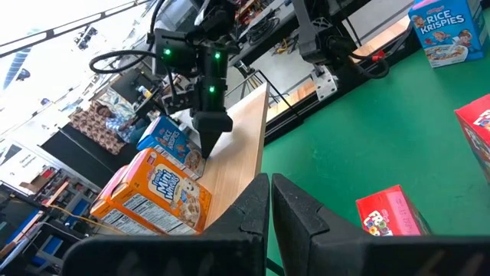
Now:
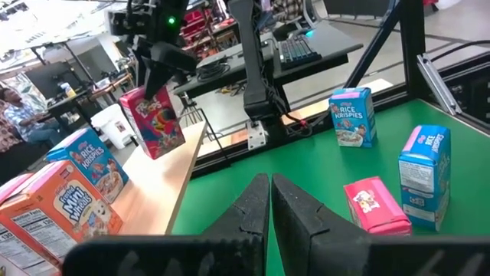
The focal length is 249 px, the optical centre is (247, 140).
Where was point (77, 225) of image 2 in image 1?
[173, 203]
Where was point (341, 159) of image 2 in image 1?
[438, 84]
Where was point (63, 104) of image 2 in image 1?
[144, 105]
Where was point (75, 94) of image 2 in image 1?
[151, 94]
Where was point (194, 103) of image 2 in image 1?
[253, 70]
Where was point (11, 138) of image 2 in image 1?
[118, 143]
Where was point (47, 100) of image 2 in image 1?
[132, 105]
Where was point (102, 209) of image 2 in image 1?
[190, 186]
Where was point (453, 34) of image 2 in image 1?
out of view
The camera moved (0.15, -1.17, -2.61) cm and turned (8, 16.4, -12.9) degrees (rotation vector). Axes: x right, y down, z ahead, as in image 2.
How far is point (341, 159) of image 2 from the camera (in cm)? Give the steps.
Match in image 1: (438, 84)
Lens distortion: small
With the camera's turn undone = (438, 84) rotated by (-8, -16.4, 12.9) degrees = (345, 155)
Shift in x = 345 − 341 = 4 px, too small to triangulate
Depth ≈ 52.5 cm
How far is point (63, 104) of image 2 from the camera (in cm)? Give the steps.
Match in image 1: (144, 105)
Lens distortion: small
With the camera's turn undone = (144, 105) rotated by (-8, -16.4, 12.9) degrees = (59, 102)
Shift in x = 59 − 63 = -4 px, too small to triangulate
Depth ≈ 345.2 cm
